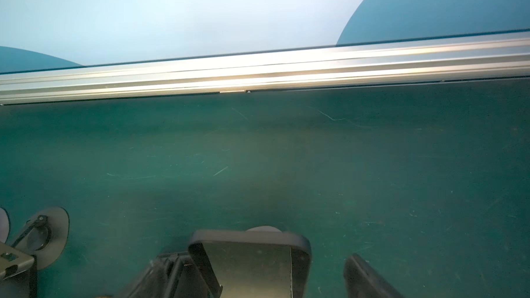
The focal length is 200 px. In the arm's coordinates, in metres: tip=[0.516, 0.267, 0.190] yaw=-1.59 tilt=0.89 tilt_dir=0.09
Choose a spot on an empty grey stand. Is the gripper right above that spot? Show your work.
Empty grey stand: pixel (257, 282)
Spot straight below the gripper: (253, 264)
Offset right in the image ~ -0.001 m
Offset up in the image ~ -0.012 m
Image right, in the arm's axes = (cos(yaw), sin(yaw)) = (cos(-1.59), sin(-1.59)) = (-0.019, -1.000)
Image up, in the arm's axes = (-sin(yaw), cos(yaw)) = (1.000, -0.019)
Move = offset right * image right + offset up * image up = -0.001 * (-0.019, -1.000) + (-0.012) * (1.000, -0.019) = (-0.012, 0.001) m
New position = tip + move = (0.516, 0.267) + (-0.012, 0.001) = (0.504, 0.268) m
Length of the move = sqrt((-0.012)**2 + 0.001**2) = 0.012 m
Lined up (within 0.02 m)? 0.012 < 0.02, so yes
